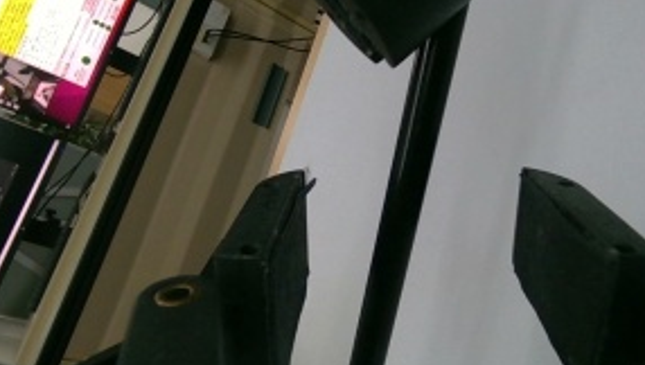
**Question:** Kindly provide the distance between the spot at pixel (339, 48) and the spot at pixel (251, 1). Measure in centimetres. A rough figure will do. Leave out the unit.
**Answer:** 127

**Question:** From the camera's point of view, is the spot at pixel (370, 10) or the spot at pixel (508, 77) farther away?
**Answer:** spot at pixel (508, 77)

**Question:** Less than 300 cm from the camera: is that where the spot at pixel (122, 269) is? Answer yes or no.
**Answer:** yes

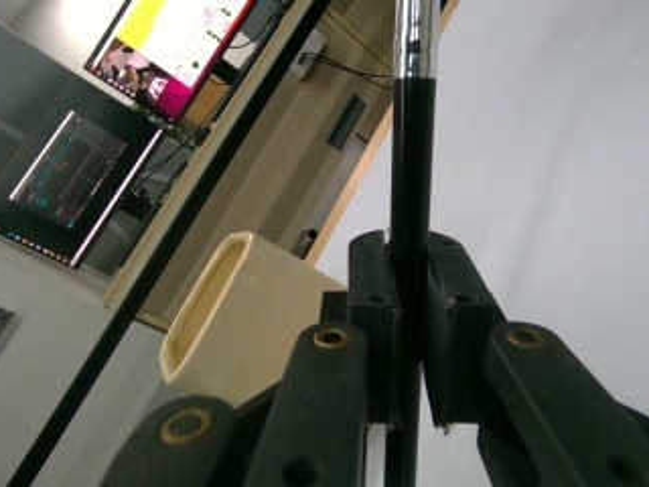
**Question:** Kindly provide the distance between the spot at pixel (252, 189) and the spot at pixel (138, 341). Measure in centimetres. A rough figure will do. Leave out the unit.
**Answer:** 58

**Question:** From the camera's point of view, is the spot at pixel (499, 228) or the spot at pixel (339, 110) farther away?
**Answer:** spot at pixel (339, 110)

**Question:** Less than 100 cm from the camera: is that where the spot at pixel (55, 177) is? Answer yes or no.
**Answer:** no

